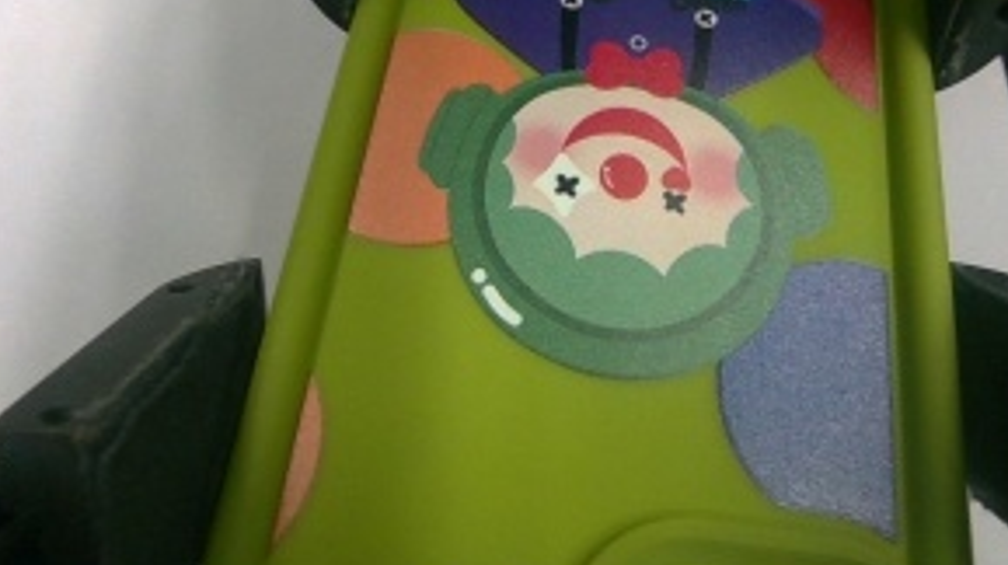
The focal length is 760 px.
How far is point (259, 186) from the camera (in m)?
0.179
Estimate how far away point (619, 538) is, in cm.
7.3
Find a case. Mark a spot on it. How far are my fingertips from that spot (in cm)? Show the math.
Where the fingertips would meet: at (598, 290), depth ≈ 11.2 cm
Case: at (559, 441), depth ≈ 7.7 cm
Forward = object depth − fingertip depth = 7.7 − 11.2 = -3.5 cm
Right of the fingertips ≈ -0.7 cm
Down from the fingertips ≈ 1.3 cm
Straight-line distance = √(forward² + right² + down²) = √((-3.5)² + (-0.7)² + 1.3²) = 3.8 cm
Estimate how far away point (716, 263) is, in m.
0.084
